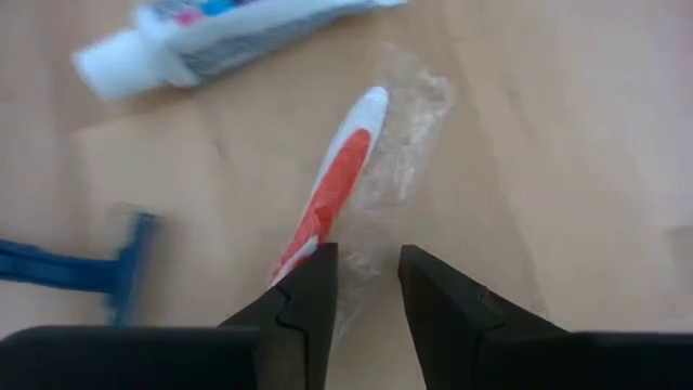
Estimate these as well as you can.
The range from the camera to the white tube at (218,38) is 10 centimetres.
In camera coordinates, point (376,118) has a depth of 12 centimetres.
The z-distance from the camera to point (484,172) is 12 centimetres.
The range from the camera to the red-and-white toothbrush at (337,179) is 11 centimetres.
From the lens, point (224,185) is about 11 centimetres away.
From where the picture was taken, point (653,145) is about 12 centimetres away.
